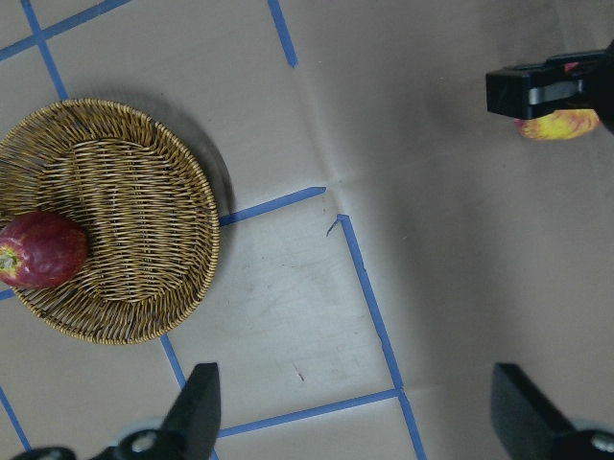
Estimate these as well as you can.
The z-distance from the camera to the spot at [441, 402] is 0.492 m.
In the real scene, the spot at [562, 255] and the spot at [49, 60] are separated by 0.551 m, point to point.
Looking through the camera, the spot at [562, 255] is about 0.443 m away.
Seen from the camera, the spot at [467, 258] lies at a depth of 0.453 m.
